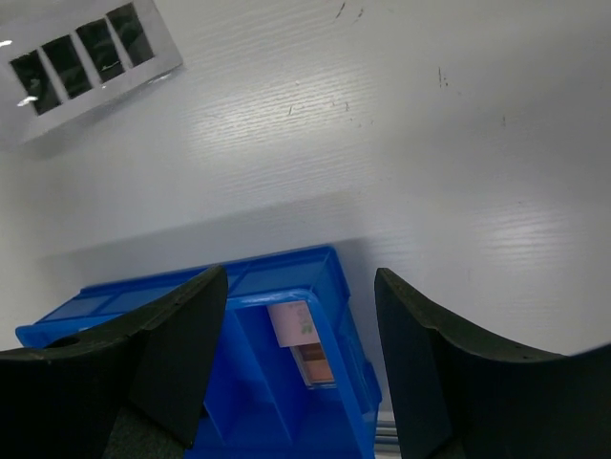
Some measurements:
**Depth to the palette at (87, 53), please.**
13.0 inches

**Depth to point (290, 355), please.**
15.3 inches

**Depth to point (358, 115), please.**
11.5 inches

**Depth to the squares at (307, 340), please.**
14.2 inches

**Depth to point (527, 251), please.**
11.7 inches

**Depth to the blue divided tray at (287, 271), please.**
12.5 inches

**how far between point (358, 115) and the palette at (87, 53)**
9.8 inches

**what is distance of point (101, 428) to the camera**
2.6 inches

